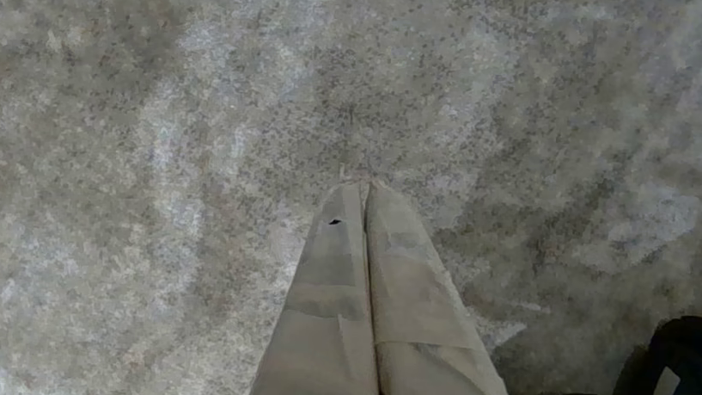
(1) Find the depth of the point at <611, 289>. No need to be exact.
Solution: About 506 mm.
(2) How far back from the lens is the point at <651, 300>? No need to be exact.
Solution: About 510 mm.
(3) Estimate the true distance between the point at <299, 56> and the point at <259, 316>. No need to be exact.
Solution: About 229 mm.
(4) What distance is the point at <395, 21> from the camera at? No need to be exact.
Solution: About 445 mm.
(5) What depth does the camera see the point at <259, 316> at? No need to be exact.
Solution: About 497 mm.
